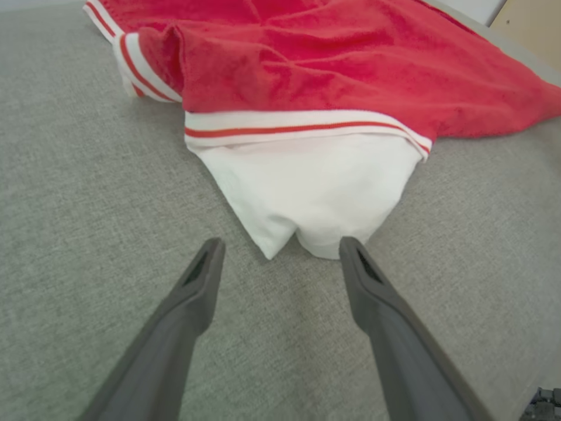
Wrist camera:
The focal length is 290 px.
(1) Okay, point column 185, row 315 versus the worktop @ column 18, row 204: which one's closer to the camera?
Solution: point column 185, row 315
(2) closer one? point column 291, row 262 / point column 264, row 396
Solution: point column 264, row 396
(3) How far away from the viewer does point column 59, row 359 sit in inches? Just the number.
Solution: 3.6
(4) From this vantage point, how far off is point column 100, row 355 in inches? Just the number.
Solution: 3.8
